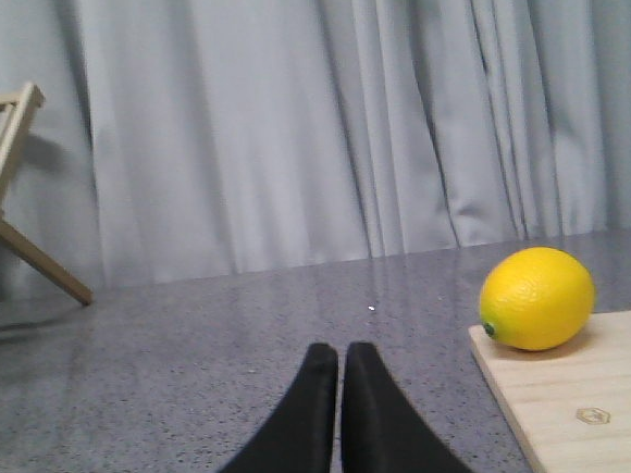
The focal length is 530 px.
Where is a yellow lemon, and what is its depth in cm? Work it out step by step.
Position in the image: (539, 294)
Edge pixels: (480, 298), (594, 298)
Apparent span = 594 - 480 = 114 px
Actual span ≈ 7.6 cm
Distance = focal length * actual span / apparent span = 530 * 7.6 / 114 = 35.3 cm
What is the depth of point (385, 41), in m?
0.68
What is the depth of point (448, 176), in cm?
74.5
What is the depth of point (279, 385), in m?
0.41
